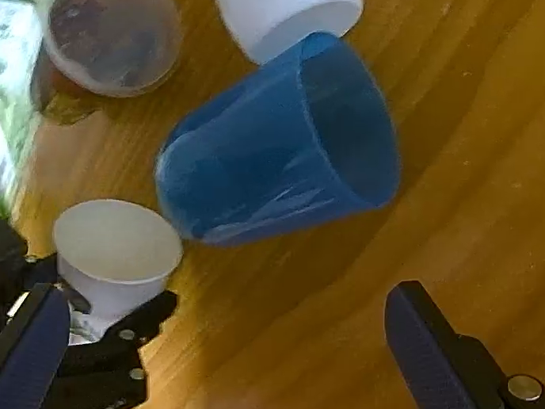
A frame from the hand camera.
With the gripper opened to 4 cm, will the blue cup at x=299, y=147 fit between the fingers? No.
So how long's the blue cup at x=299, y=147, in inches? I'd guess 4.1 in.
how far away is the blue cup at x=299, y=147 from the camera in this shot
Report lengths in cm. Depth: 16.1 cm.
